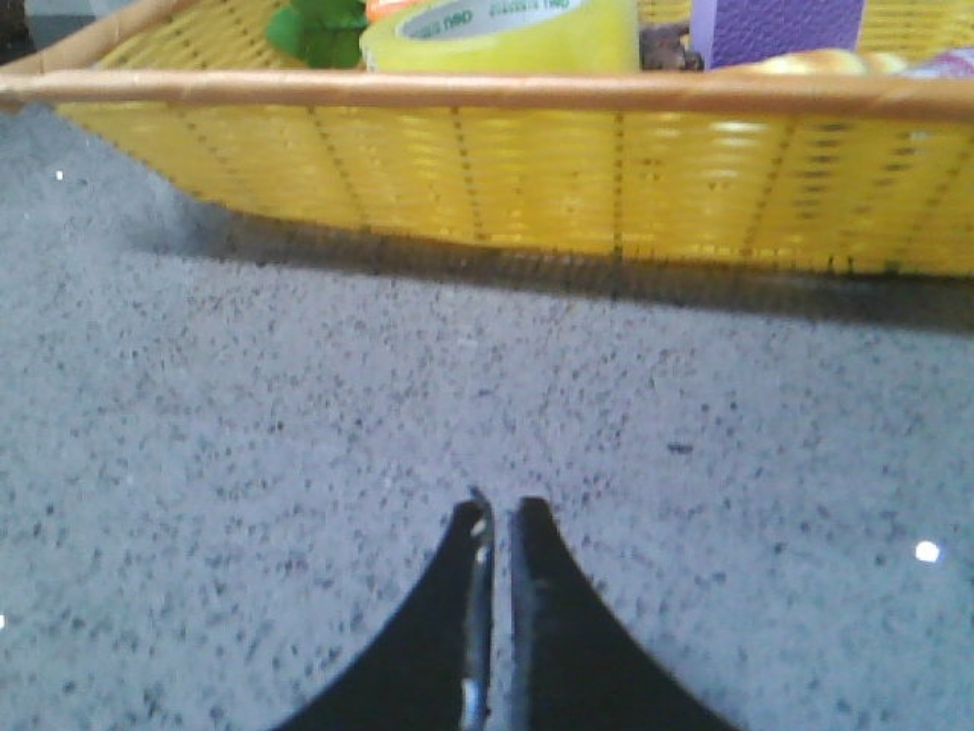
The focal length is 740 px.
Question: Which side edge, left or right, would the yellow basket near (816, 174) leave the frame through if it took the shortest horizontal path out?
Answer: right

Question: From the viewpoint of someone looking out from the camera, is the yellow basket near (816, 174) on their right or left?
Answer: right

